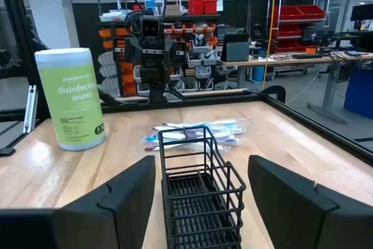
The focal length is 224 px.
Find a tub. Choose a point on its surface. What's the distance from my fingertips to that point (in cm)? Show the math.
Where the fingertips would meet: at (201, 164), depth ≈ 10.9 cm
Tub: at (70, 98), depth ≈ 45.9 cm
Forward = object depth - fingertip depth = 45.9 - 10.9 = 35.0 cm
Right of the fingertips ≈ -23.7 cm
Down from the fingertips ≈ -7.6 cm
Total distance = sqrt(forward^2 + right^2 + down^2) = sqrt(35.0^2 + (-23.7)^2 + (-7.6)^2) = 42.9 cm
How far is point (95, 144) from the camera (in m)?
0.517
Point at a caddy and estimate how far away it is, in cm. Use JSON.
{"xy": [196, 183], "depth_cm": 37.3}
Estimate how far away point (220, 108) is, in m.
0.740
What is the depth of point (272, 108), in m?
0.710
